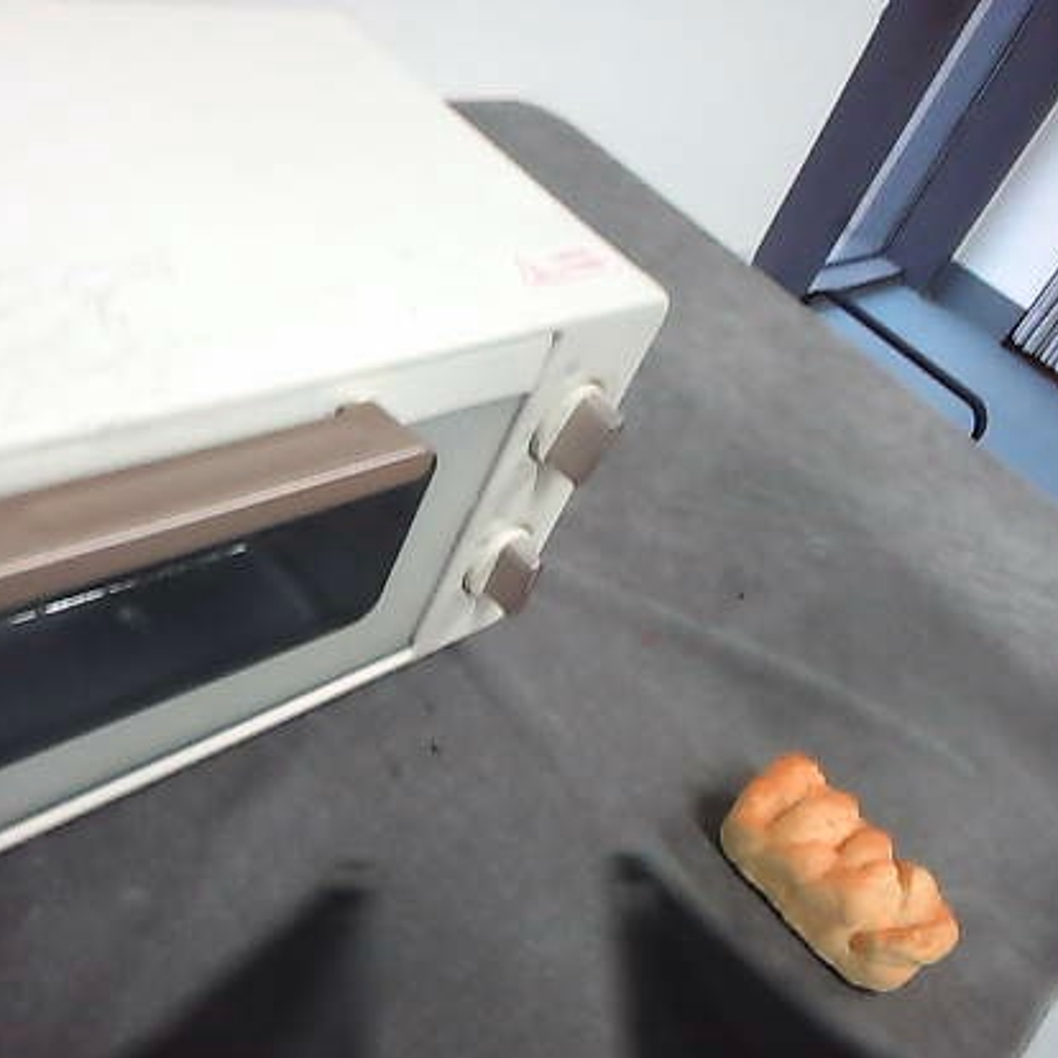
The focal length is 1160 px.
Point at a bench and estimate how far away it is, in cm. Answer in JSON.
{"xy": [683, 642], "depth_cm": 62.4}
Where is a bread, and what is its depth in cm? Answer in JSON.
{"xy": [839, 872], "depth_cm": 49.3}
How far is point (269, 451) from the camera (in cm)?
30.5
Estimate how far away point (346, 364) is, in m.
0.322
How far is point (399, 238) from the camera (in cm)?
38.0
